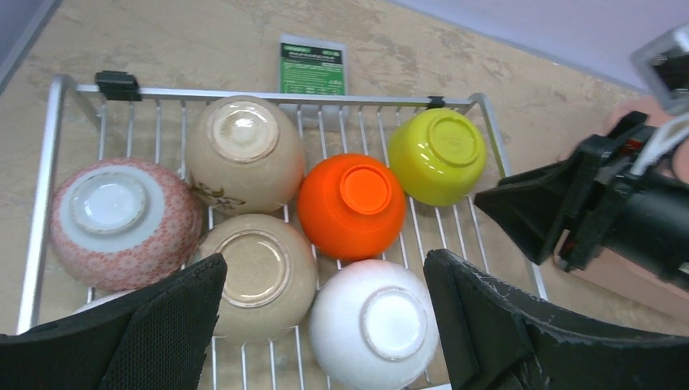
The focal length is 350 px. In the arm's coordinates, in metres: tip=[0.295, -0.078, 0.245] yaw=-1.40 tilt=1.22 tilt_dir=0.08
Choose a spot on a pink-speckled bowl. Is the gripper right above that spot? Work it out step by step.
Pink-speckled bowl: at (125, 218)
Where the gripper would land: (296, 293)
Error right in the image ≈ -0.128 m
Error up in the image ≈ 0.047 m
Image right, in the arm's axes = (cos(yaw), sin(yaw)) = (cos(-1.40), sin(-1.40)) = (0.170, -0.985)
Image up, in the arm's axes = (-sin(yaw), cos(yaw)) = (0.985, 0.170)
Move = error right × image right + error up × image up = -0.128 × (0.170, -0.985) + 0.047 × (0.985, 0.170) = (0.025, 0.134) m
Goal = tip + move = (0.295, -0.078) + (0.025, 0.134) = (0.320, 0.056) m
Distance to move = √(0.025² + 0.134²) = 0.136 m
Lined up (within 0.02 m)? 0.136 ≥ 0.02, so no
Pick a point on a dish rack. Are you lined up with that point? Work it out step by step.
Dish rack: at (254, 365)
Where the gripper would land: (296, 293)
Error right in the image ≈ -0.026 m
Error up in the image ≈ -0.057 m
Image right, in the arm's axes = (cos(yaw), sin(yaw)) = (cos(-1.40), sin(-1.40)) = (0.170, -0.985)
Image up, in the arm's axes = (-sin(yaw), cos(yaw)) = (0.985, 0.170)
Move = error right × image right + error up × image up = -0.026 × (0.170, -0.985) + (-0.057) × (0.985, 0.170) = (-0.061, 0.016) m
Goal = tip + move = (0.295, -0.078) + (-0.061, 0.016) = (0.234, -0.062) m
Distance to move = √((-0.061)² + 0.016²) = 0.063 m
Lined up (within 0.02 m)? 0.063 ≥ 0.02, so no
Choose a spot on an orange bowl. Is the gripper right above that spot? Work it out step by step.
Orange bowl: at (350, 201)
Where the gripper would land: (296, 293)
Error right in the image ≈ 0.041 m
Error up in the image ≈ 0.078 m
Image right, in the arm's axes = (cos(yaw), sin(yaw)) = (cos(-1.40), sin(-1.40)) = (0.170, -0.985)
Image up, in the arm's axes = (-sin(yaw), cos(yaw)) = (0.985, 0.170)
Move = error right × image right + error up × image up = 0.041 × (0.170, -0.985) + 0.078 × (0.985, 0.170) = (0.084, -0.027) m
Goal = tip + move = (0.295, -0.078) + (0.084, -0.027) = (0.379, -0.105) m
Distance to move = √(0.084² + (-0.027)²) = 0.088 m
Lined up (within 0.02 m)? 0.088 ≥ 0.02, so no
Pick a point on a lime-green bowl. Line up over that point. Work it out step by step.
Lime-green bowl: at (436, 146)
Where the gripper would land: (296, 293)
Error right in the image ≈ 0.132 m
Error up in the image ≈ 0.147 m
Image right, in the arm's axes = (cos(yaw), sin(yaw)) = (cos(-1.40), sin(-1.40)) = (0.170, -0.985)
Image up, in the arm's axes = (-sin(yaw), cos(yaw)) = (0.985, 0.170)
Move = error right × image right + error up × image up = 0.132 × (0.170, -0.985) + 0.147 × (0.985, 0.170) = (0.167, -0.105) m
Goal = tip + move = (0.295, -0.078) + (0.167, -0.105) = (0.462, -0.183) m
Distance to move = √(0.167² + (-0.105)²) = 0.197 m
Already lined up (within 0.02 m)? 0.197 ≥ 0.02, so no
